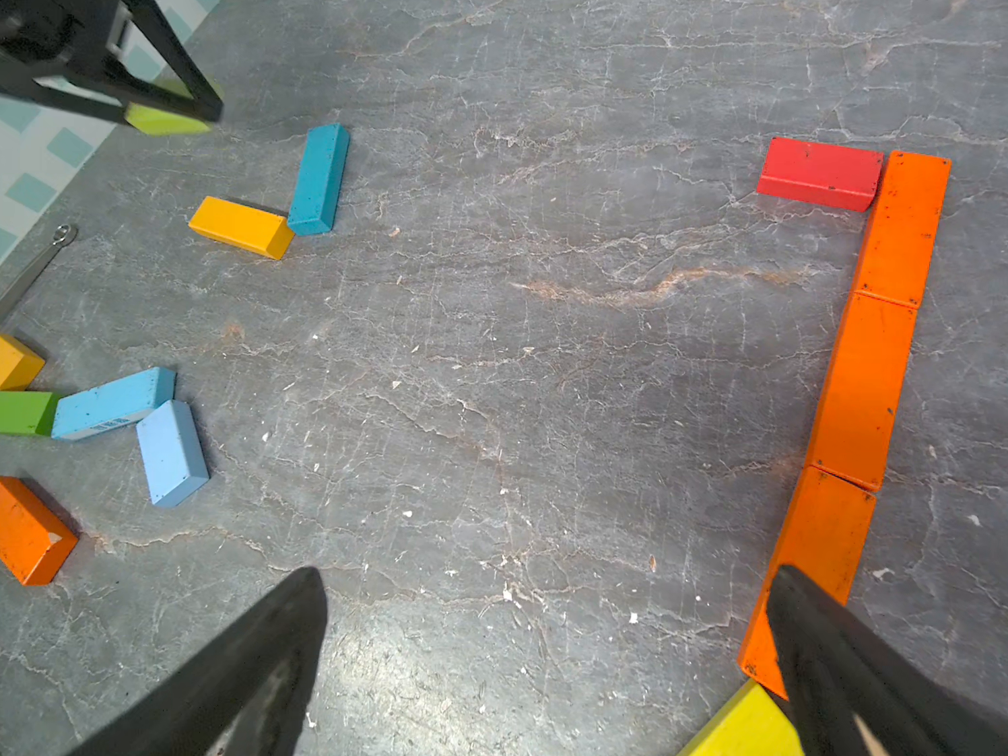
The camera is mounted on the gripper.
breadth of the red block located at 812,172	34 millimetres
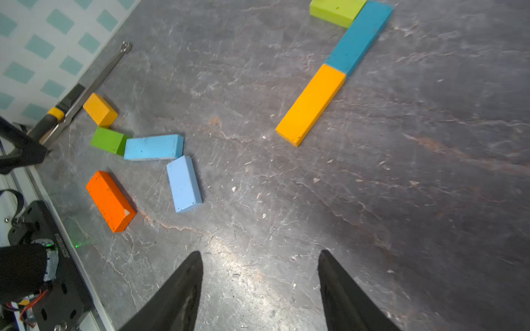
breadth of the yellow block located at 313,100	31 millimetres
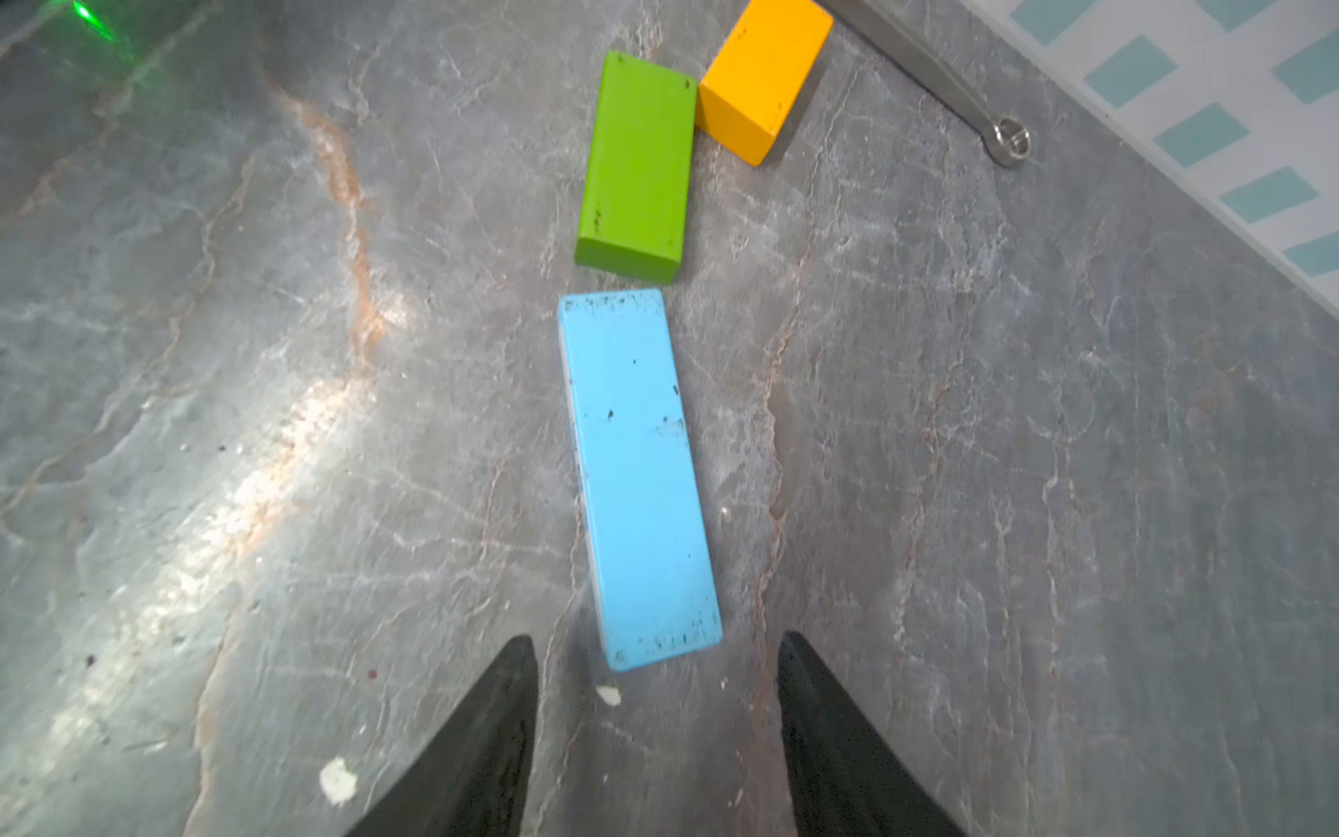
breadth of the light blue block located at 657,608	29 millimetres
